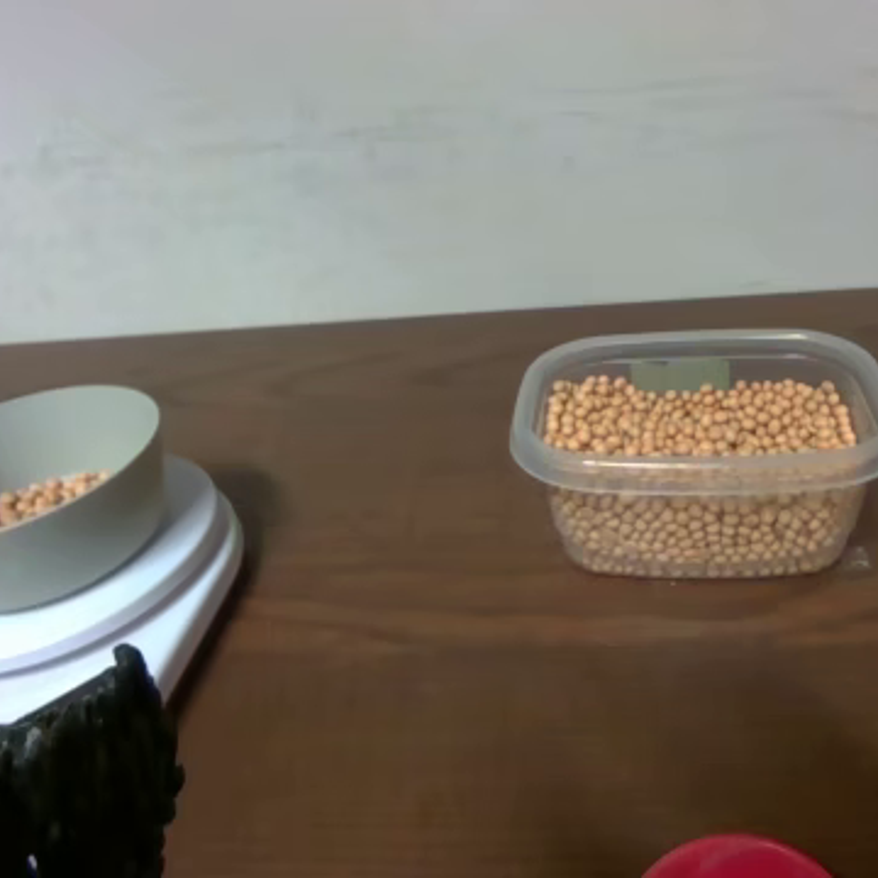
Which way, and how far, should the hand shift sideways to be centered on the bowl at (64, 430), in inches?
Approximately 9 inches to the left.
